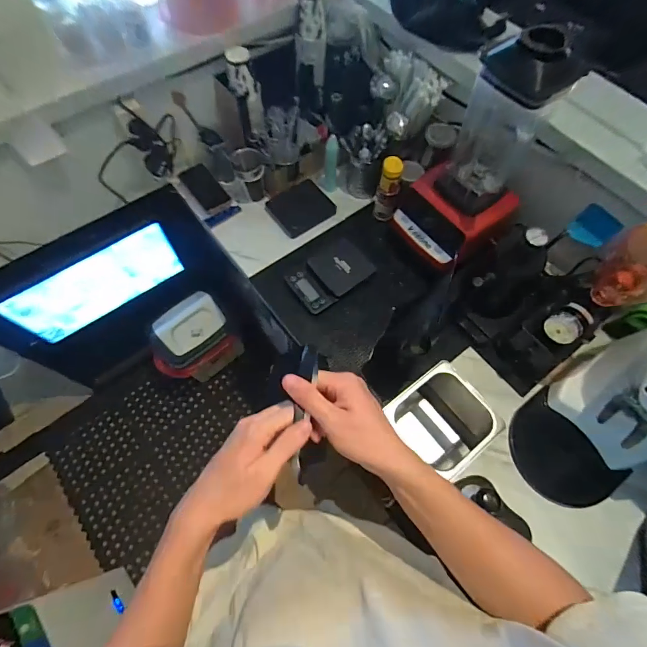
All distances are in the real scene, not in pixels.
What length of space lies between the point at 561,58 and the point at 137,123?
78.3 cm

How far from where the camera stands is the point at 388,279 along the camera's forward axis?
851mm

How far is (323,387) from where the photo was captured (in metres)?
0.394

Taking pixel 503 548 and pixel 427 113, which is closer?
pixel 503 548

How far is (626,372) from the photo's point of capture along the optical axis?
0.663m

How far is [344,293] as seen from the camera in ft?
2.826

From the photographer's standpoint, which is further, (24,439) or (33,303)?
(24,439)

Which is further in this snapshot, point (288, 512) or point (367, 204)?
point (367, 204)

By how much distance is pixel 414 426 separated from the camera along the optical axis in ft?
2.456

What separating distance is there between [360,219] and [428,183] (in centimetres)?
19.9

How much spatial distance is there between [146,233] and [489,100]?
882mm

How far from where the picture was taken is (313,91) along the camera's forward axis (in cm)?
93.3

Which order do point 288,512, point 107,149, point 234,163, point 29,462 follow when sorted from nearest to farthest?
point 288,512
point 107,149
point 234,163
point 29,462

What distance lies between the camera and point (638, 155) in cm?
64.6

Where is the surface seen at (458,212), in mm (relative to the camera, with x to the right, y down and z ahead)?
(276, -227, 764)

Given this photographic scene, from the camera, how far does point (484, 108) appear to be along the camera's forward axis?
624 millimetres

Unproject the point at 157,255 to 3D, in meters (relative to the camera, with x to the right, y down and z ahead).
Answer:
(-0.499, -0.204, 1.123)

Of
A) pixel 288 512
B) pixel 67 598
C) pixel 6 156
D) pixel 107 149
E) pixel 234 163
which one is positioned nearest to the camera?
pixel 288 512

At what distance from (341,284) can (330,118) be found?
1.431ft

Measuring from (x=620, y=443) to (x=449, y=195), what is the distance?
1.843 ft

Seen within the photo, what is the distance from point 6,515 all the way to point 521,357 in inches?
65.54

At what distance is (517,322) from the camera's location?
2.541ft

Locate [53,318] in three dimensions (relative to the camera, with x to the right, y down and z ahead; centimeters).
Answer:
(-77.3, -1.4, 106.9)
